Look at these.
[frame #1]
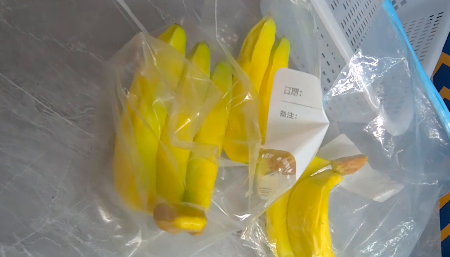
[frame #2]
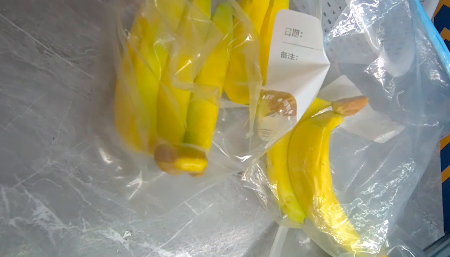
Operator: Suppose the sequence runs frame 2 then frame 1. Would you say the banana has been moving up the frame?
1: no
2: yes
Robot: 1: no
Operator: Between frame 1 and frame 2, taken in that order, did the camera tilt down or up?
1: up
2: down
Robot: 2: down
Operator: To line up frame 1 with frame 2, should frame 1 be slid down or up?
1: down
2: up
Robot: 2: up
